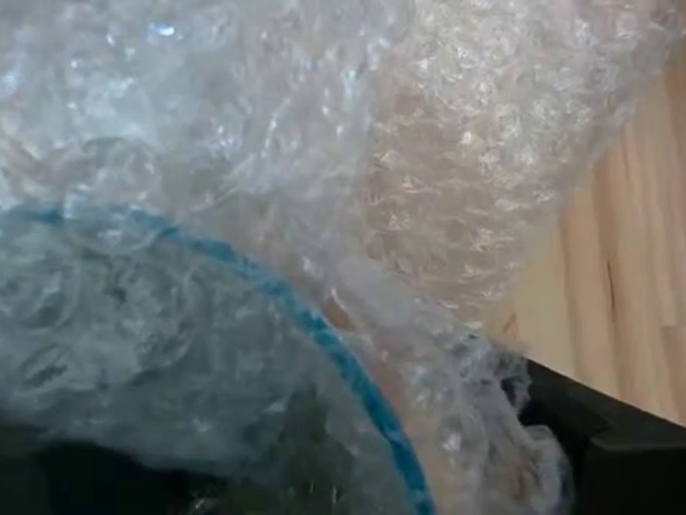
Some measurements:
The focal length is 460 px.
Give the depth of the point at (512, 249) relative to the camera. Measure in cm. Roughly 15.6 cm.
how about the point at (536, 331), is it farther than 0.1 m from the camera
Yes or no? Yes.
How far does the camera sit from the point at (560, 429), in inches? Roughly 2.5 in.
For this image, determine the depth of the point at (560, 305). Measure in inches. Roughly 6.0 in.
